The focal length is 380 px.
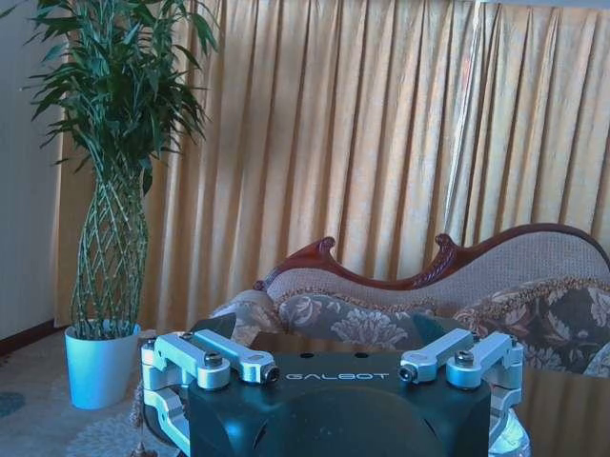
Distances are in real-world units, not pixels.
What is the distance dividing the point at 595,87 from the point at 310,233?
6.342 ft

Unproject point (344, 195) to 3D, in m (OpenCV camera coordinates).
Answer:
(0.241, -0.238, 2.360)

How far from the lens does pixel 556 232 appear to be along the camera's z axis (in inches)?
69.40

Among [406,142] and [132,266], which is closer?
[132,266]

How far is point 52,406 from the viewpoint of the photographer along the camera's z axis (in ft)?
5.677

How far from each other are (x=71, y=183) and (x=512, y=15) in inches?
116.58

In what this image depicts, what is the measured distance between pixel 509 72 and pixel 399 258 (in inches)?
51.67

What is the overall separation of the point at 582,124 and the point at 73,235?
10.805 feet

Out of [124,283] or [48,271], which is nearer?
[124,283]

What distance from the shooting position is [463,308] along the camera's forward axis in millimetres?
1639

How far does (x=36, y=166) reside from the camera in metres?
2.264

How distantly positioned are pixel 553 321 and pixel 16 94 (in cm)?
290.4

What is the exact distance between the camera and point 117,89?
1598 millimetres

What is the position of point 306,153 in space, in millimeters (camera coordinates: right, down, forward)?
(1, -504, 2367)

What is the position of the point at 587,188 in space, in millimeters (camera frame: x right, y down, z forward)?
(1718, -278, 2268)

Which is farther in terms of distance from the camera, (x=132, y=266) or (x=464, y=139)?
(x=464, y=139)

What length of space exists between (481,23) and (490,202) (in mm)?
1080

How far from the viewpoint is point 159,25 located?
175.1 cm

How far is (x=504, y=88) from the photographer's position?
2269mm

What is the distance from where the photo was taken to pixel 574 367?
144.3 cm

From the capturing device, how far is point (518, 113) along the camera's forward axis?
228.1cm
